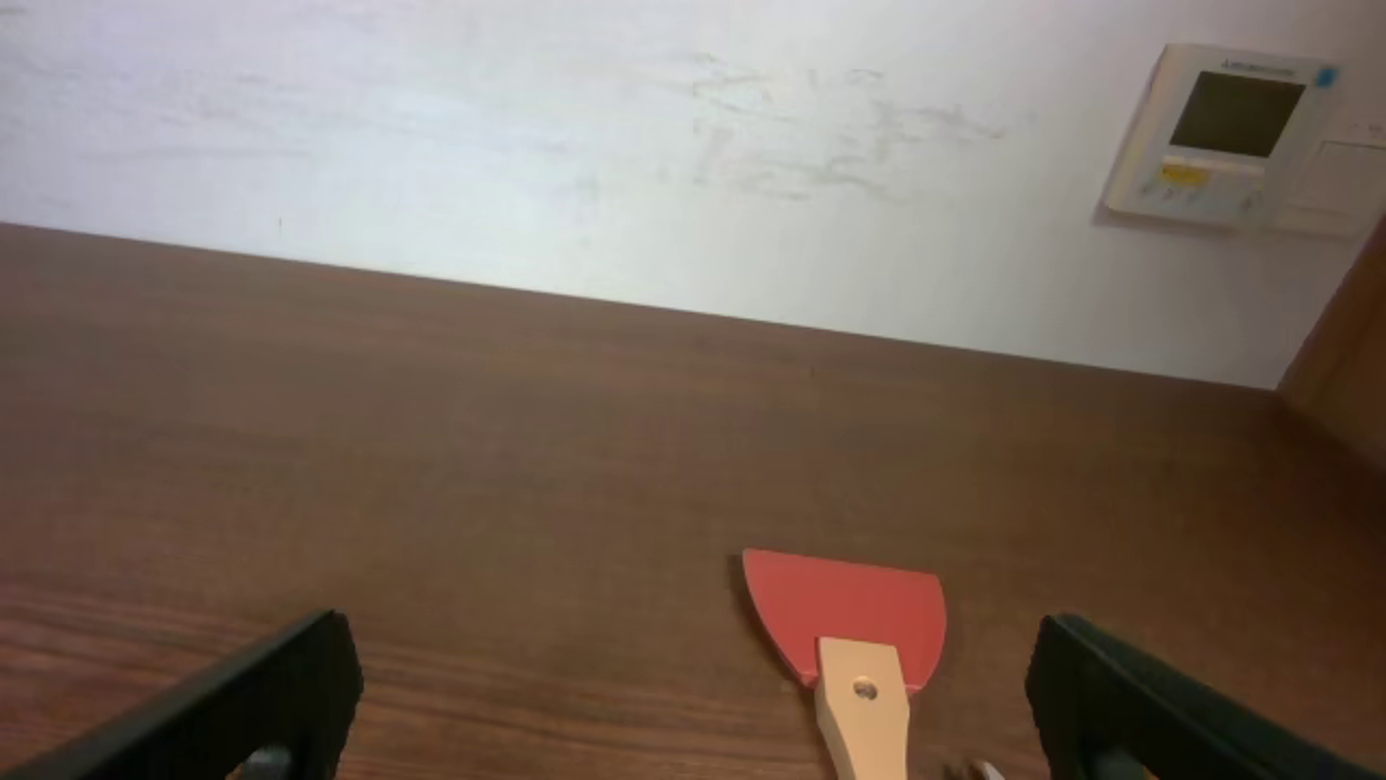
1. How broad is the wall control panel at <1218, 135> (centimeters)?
The wall control panel at <1218, 135> is roughly 14.0 cm across.
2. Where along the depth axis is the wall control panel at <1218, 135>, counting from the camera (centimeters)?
The wall control panel at <1218, 135> sits 54.4 cm from the camera.
